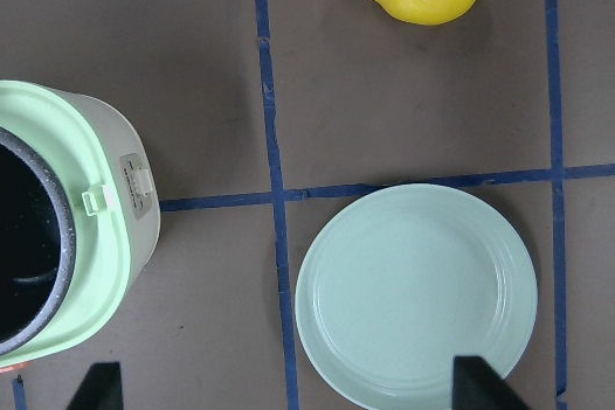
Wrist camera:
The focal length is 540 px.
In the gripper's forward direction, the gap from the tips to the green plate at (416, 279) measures 30 cm.
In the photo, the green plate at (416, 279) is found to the right of the gripper.
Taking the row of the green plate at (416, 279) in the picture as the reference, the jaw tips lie below it.
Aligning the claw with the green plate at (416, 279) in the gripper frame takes 14 cm right and 6 cm down.
